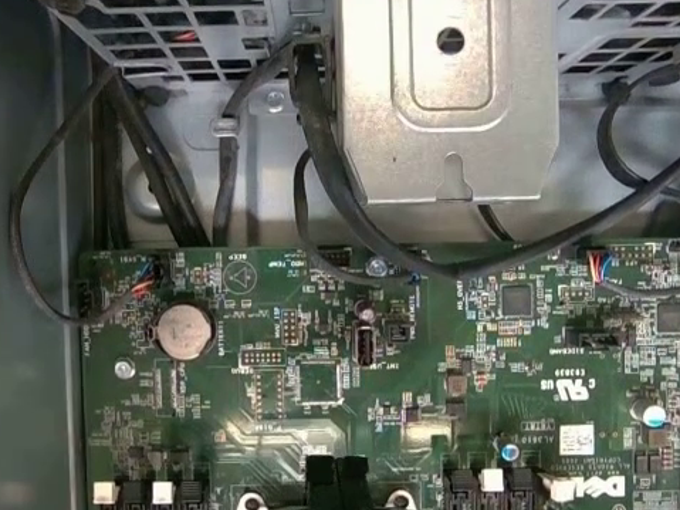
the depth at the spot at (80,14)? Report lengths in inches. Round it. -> It's roughly 6 inches from the lens.
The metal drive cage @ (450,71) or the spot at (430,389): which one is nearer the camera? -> The metal drive cage @ (450,71), it seems.
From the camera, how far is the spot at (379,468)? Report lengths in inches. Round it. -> Depth: 8 inches.
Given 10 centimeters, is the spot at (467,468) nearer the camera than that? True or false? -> false
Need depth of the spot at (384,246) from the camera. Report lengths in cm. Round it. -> 16 centimeters or so.
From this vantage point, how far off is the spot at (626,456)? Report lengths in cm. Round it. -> Its depth is about 22 centimeters.
